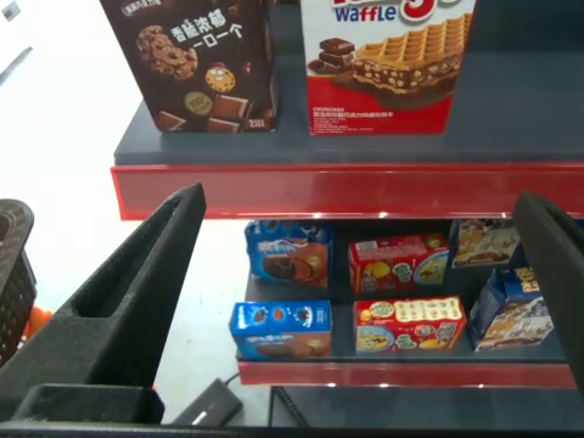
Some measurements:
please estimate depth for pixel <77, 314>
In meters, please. 0.082m
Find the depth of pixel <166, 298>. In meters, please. 0.103m
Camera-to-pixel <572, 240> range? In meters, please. 0.096m
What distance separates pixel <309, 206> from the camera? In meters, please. 0.278m
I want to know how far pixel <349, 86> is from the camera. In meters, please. 0.244m
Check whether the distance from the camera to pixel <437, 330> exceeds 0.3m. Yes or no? Yes
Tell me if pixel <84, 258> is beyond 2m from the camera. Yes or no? No
